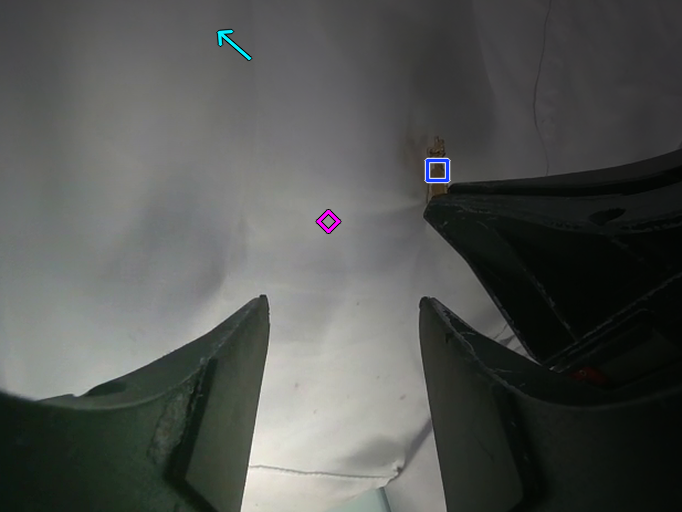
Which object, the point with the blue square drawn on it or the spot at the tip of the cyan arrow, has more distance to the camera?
The point with the blue square drawn on it.
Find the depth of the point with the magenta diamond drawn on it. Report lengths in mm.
179 millimetres.
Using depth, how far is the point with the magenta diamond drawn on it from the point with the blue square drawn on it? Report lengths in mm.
60 millimetres.
